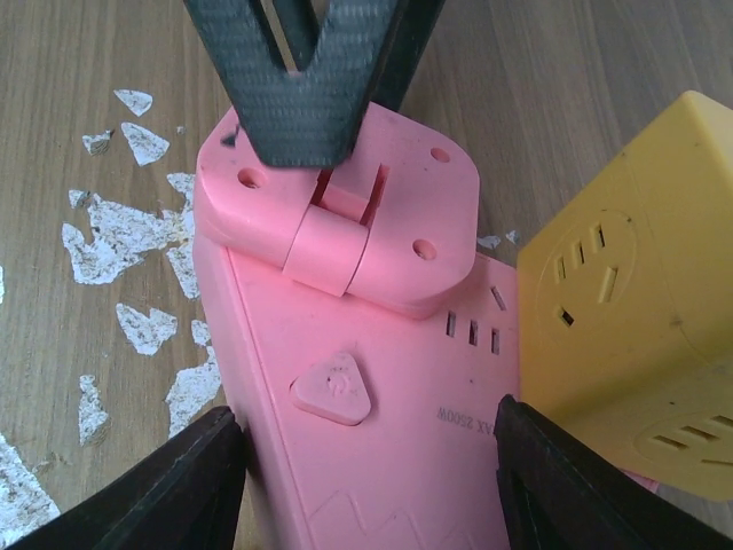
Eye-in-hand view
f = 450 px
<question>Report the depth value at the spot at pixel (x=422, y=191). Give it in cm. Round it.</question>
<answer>It's roughly 11 centimeters from the lens.</answer>
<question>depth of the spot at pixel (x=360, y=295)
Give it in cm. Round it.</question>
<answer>It's roughly 10 centimeters from the lens.</answer>
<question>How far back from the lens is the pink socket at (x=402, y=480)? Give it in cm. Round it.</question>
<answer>I'd estimate 8 centimeters.</answer>
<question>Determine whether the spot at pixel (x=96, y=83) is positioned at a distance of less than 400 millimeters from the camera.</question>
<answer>Yes.</answer>
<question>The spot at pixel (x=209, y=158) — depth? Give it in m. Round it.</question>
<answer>The depth is 0.09 meters.</answer>
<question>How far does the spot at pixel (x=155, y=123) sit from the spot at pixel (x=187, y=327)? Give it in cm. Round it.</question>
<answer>Looks like 7 centimeters.</answer>
